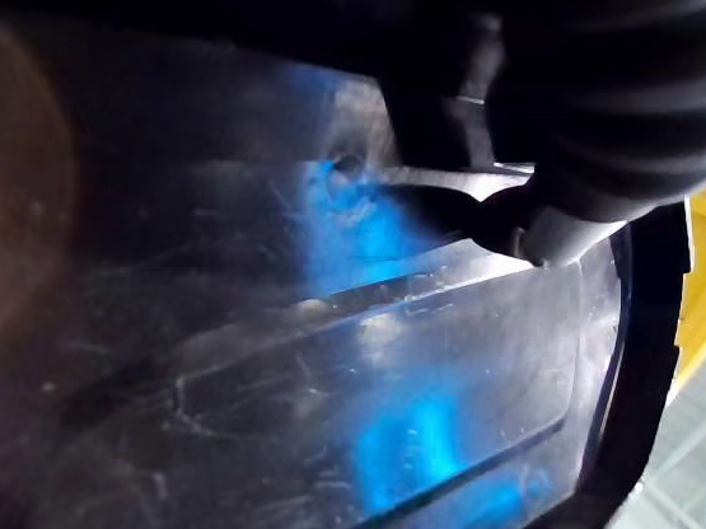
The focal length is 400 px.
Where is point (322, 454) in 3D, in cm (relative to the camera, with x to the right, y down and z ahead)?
(-0.7, 4.3, 8.7)

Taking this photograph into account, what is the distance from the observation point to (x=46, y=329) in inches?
2.44

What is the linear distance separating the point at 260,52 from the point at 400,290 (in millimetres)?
56

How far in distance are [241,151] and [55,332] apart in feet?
0.137

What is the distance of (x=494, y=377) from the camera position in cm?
11.8

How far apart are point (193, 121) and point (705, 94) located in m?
0.071

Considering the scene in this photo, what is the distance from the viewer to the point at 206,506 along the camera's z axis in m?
0.074

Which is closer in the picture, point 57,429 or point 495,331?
point 57,429

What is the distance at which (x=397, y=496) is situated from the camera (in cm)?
10.0

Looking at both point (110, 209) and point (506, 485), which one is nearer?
point (110, 209)

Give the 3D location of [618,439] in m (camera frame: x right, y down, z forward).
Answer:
(0.115, 0.076, 0.161)

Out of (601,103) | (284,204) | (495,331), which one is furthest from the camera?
(495,331)

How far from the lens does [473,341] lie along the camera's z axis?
112 millimetres

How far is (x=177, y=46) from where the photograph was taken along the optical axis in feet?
0.222

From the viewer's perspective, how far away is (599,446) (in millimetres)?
159

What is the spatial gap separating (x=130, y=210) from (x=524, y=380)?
121mm

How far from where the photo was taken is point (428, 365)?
103 millimetres

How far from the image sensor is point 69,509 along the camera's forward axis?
0.208 feet

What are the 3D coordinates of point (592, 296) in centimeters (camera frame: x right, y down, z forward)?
(9.0, 1.2, 14.5)

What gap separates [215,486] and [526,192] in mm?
87

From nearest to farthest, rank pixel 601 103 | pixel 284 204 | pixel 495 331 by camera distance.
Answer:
1. pixel 601 103
2. pixel 284 204
3. pixel 495 331

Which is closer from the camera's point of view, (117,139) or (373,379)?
(117,139)
